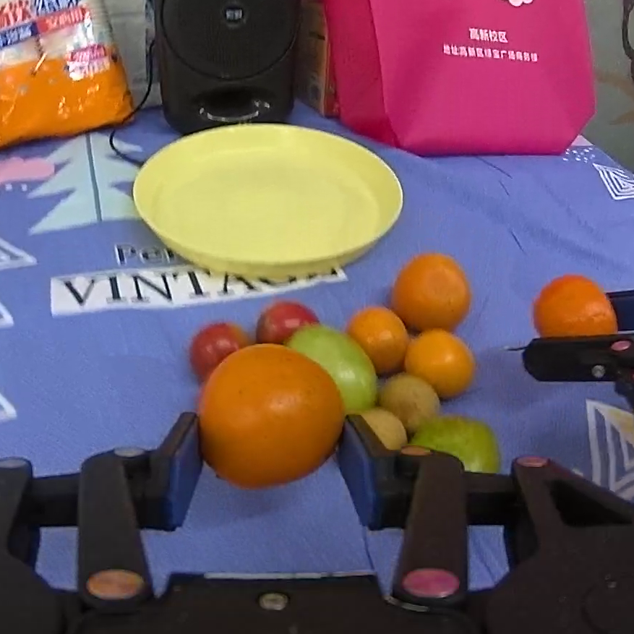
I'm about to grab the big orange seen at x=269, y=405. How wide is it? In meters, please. 0.039m.
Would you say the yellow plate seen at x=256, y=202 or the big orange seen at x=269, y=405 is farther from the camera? The yellow plate.
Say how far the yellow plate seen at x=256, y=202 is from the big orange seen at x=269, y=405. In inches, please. 10.2in.
